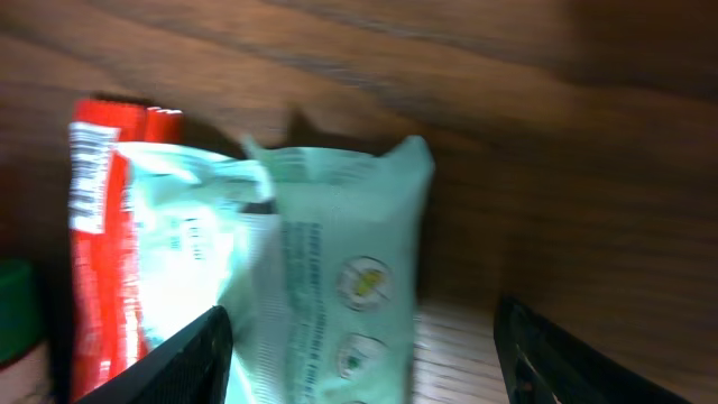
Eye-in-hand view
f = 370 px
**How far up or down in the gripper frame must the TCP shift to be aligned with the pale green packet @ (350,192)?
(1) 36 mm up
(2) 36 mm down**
(1)

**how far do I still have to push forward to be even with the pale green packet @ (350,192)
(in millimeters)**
9 mm

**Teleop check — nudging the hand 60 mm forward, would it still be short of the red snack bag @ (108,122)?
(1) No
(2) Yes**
(1)

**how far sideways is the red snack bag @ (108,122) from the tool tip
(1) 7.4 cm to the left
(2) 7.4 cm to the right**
(1)

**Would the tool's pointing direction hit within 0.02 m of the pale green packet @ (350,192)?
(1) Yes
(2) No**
(2)

